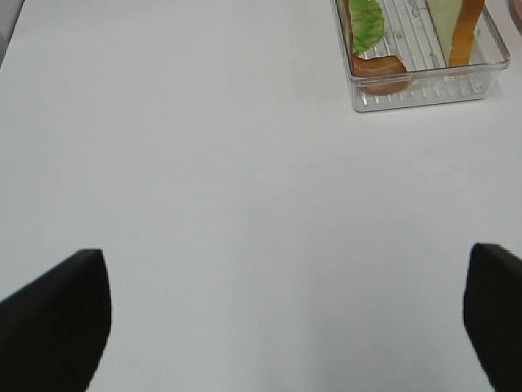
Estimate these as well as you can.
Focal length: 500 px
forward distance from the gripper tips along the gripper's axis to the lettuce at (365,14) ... 43.1 centimeters.
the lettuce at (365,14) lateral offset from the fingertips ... 8.8 centimeters right.
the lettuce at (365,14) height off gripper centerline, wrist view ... 1.9 centimeters up.
